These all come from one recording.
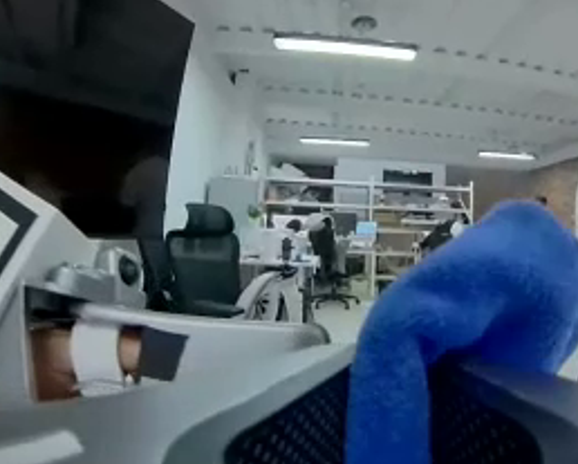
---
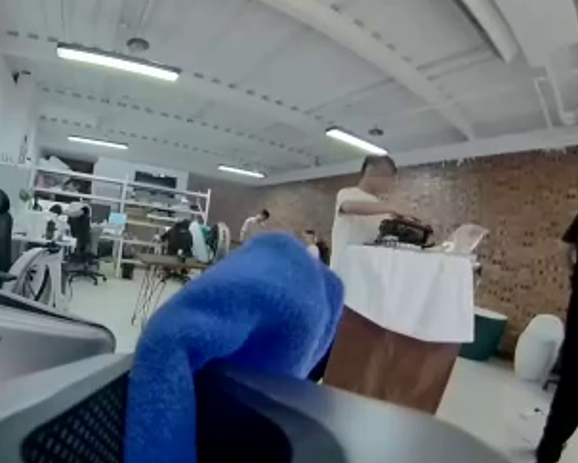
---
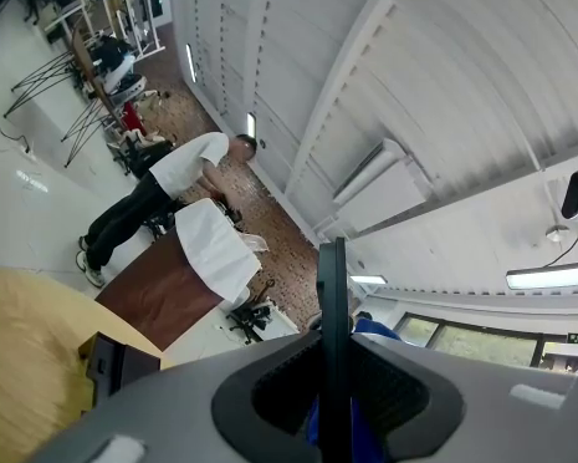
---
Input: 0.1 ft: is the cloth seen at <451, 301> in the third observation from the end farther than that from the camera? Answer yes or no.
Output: yes
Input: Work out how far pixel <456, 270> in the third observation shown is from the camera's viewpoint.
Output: 6.3 ft
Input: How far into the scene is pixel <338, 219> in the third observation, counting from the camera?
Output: 10.9 ft
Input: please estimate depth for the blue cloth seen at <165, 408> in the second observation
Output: 0.2 ft
